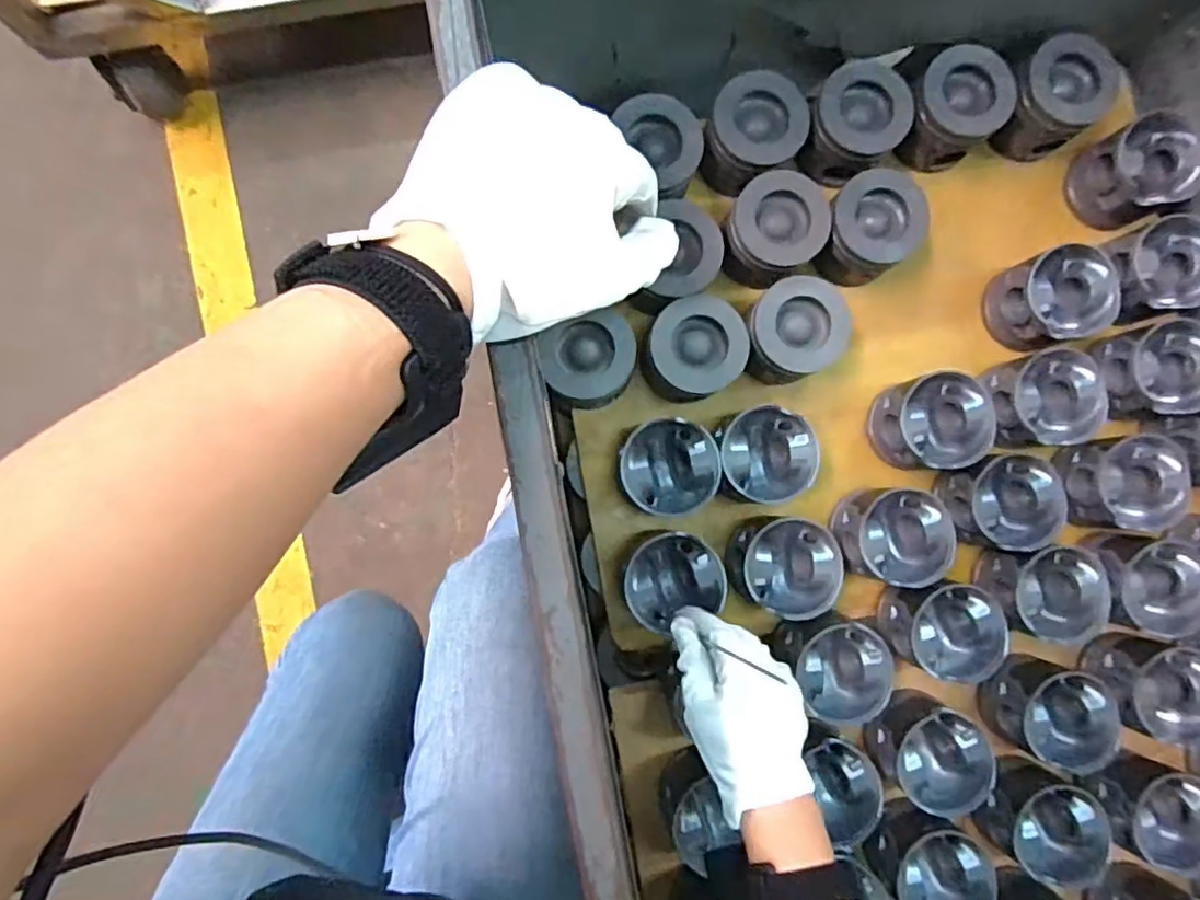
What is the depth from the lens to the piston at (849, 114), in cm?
65.7
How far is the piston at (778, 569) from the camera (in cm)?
64.2
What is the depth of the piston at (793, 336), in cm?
64.4
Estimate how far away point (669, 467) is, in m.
0.60
